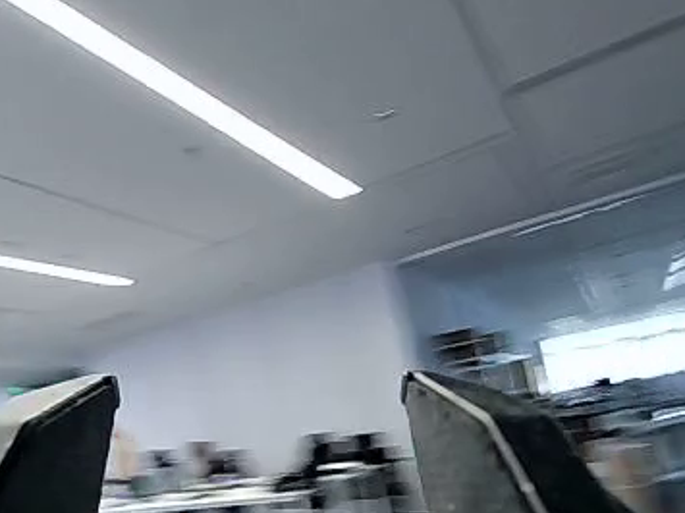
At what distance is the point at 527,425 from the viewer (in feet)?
0.23

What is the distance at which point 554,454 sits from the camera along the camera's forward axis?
66 millimetres

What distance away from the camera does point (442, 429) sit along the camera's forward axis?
3.23 inches

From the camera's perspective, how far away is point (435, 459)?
8.6 centimetres

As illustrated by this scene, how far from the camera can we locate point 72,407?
73 millimetres
